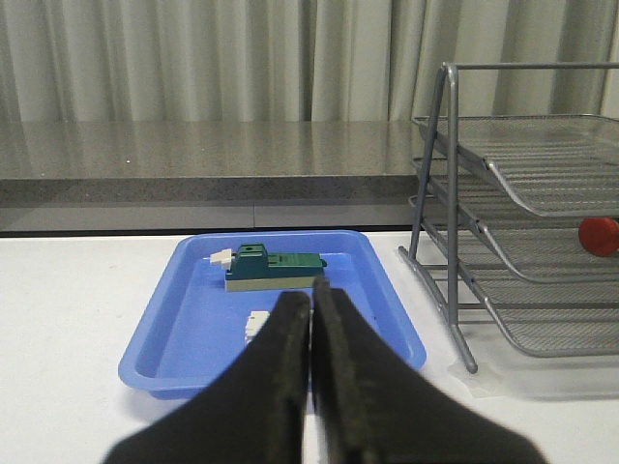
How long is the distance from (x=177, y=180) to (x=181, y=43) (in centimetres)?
61.4

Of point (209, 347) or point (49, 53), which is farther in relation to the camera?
point (49, 53)

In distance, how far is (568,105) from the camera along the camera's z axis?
1312 millimetres

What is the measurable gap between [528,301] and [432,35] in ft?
2.921

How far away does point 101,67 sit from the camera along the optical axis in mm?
1242

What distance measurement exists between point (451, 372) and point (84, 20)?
1195 mm

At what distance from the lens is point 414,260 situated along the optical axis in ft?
2.066

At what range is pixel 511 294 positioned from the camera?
53.1 centimetres

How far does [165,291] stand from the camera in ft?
1.708

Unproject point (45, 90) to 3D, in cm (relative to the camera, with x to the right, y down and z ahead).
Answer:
(-69.1, -31.4, 125.0)

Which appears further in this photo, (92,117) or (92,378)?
(92,117)

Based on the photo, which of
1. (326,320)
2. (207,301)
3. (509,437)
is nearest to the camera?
(509,437)

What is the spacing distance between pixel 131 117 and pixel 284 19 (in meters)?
0.481

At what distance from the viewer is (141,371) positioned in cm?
40.1

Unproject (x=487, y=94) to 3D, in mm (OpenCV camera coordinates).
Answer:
(475, -311, 1276)

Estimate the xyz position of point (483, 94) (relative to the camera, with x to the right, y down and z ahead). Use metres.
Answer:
(0.464, -0.312, 1.281)

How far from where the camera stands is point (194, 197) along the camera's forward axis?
74.0 cm

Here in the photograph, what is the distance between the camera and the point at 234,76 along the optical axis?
4.092 feet

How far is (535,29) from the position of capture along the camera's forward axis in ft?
4.075

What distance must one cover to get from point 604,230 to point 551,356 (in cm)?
12.5

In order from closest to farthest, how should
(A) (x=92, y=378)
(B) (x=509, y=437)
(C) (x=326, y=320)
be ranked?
(B) (x=509, y=437) → (C) (x=326, y=320) → (A) (x=92, y=378)

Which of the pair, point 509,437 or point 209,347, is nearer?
point 509,437

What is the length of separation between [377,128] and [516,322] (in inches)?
29.91
